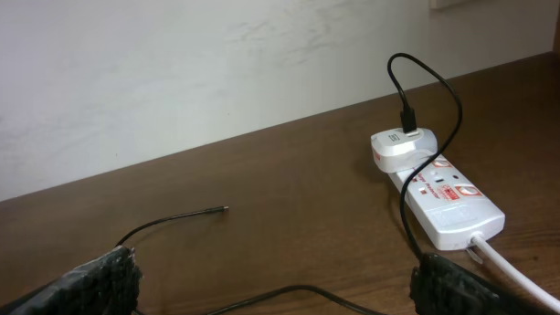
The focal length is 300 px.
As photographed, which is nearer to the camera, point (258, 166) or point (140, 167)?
point (258, 166)

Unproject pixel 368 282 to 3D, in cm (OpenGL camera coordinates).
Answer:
(8.0, -11.4, -26.9)

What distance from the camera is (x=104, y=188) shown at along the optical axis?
0.592 metres

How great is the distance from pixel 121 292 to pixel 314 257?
0.247 metres

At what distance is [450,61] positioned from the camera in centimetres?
58.0

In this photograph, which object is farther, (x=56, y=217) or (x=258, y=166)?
(x=56, y=217)

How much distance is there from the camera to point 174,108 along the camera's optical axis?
596mm

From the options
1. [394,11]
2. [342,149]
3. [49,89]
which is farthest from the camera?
[49,89]

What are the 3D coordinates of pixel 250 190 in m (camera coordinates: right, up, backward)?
(-0.044, -0.049, -0.446)

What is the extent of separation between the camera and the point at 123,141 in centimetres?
62.7

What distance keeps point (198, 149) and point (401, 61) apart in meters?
0.449

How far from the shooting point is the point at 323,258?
11.98 inches

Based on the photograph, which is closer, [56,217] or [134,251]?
[134,251]

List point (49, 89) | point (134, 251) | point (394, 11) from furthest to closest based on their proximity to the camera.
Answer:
1. point (49, 89)
2. point (394, 11)
3. point (134, 251)

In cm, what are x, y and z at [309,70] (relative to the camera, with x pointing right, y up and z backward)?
(5.6, 16.8, -57.3)

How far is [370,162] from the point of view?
42.6cm

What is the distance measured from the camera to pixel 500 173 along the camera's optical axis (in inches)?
13.39

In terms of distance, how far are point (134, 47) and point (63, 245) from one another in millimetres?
355

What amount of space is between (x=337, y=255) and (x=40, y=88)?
0.627 metres

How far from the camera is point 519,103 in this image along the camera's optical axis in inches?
17.89

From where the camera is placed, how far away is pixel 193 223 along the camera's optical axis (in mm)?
413

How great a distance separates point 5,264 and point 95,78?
1.116 feet

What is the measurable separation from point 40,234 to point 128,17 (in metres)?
0.404
